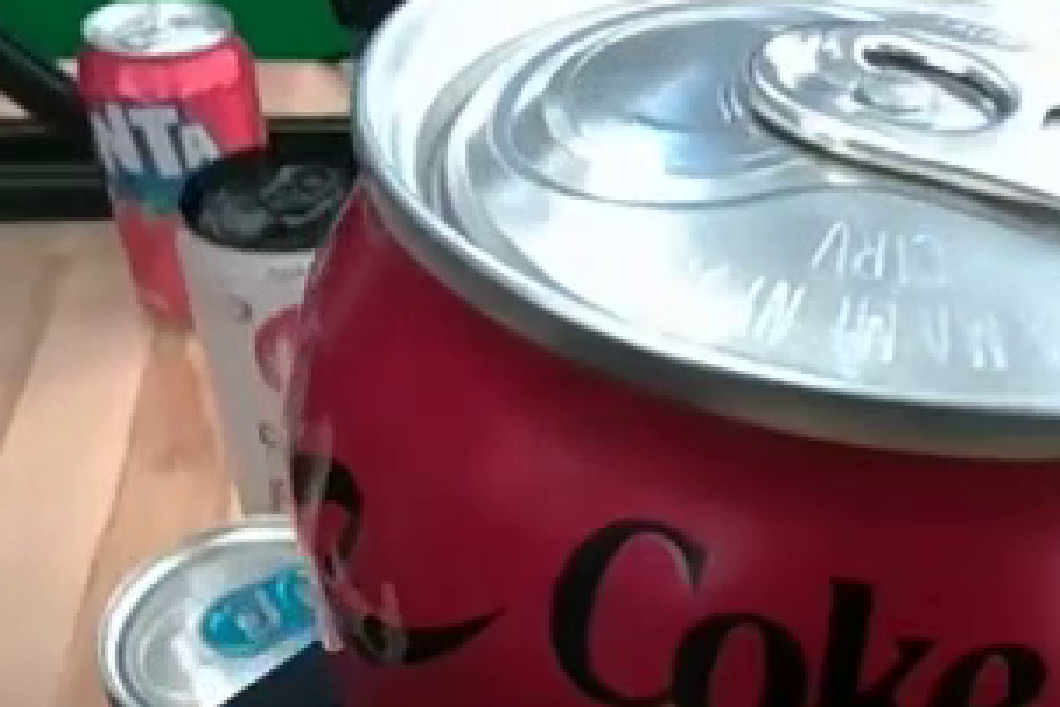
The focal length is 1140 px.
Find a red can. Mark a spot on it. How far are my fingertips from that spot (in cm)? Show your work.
Where the fingertips would meet: pixel (794, 670), depth ≈ 10.9 cm
Red can: pixel (166, 68), depth ≈ 42.0 cm
Forward = object depth - fingertip depth = 42.0 - 10.9 = 31.1 cm
Right of the fingertips ≈ -20.2 cm
Down from the fingertips ≈ -17.0 cm
Total distance = √(forward² + right² + down²) = √(31.1² + (-20.2)² + (-17.0)²) = 40.8 cm
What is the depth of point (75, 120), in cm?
52.7
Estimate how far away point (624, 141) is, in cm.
6.8
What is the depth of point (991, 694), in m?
0.057
